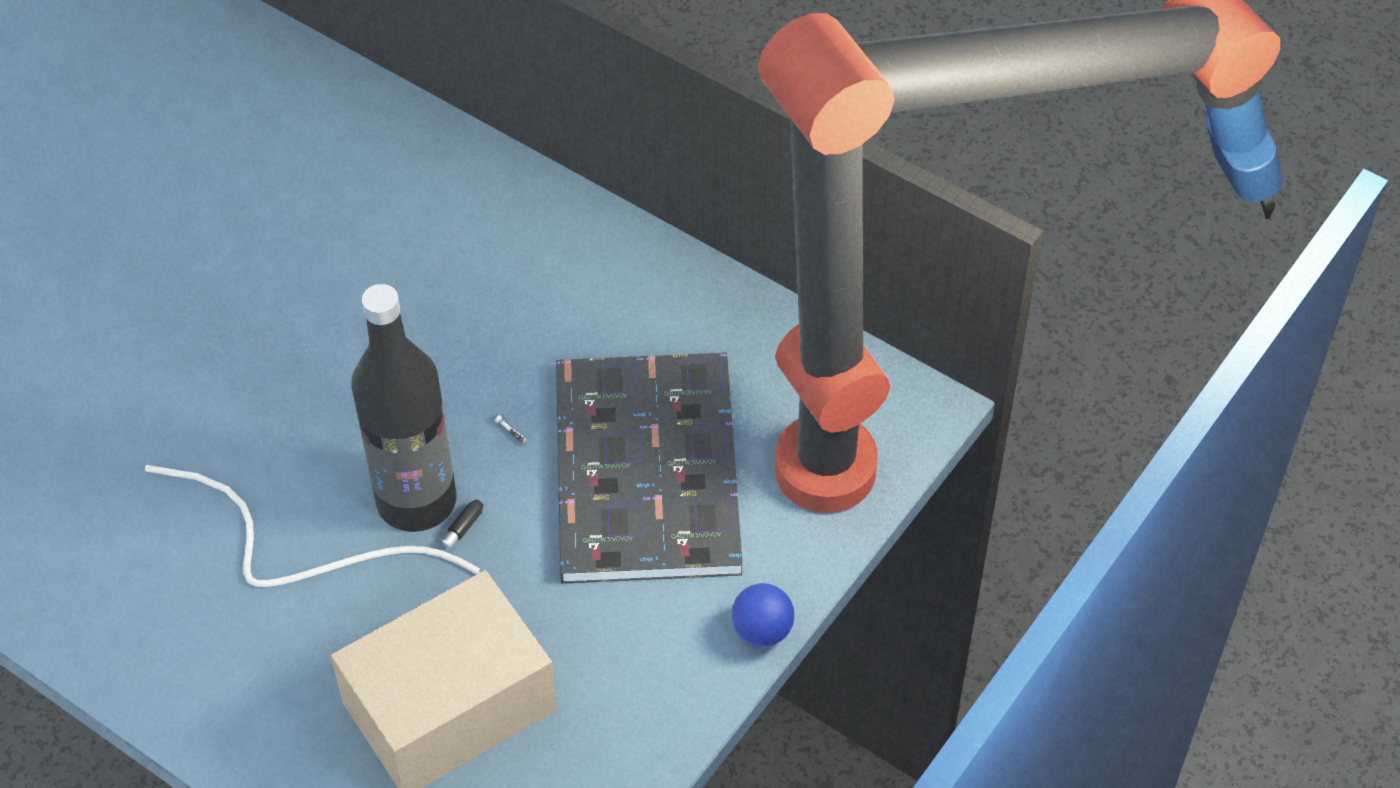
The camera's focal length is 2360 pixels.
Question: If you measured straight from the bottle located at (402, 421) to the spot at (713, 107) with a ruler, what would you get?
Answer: 0.44 meters

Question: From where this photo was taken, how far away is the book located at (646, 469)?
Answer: 2.21 meters

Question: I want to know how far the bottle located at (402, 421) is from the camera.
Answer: 2.05 meters

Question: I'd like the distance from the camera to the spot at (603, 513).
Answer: 2.18 meters

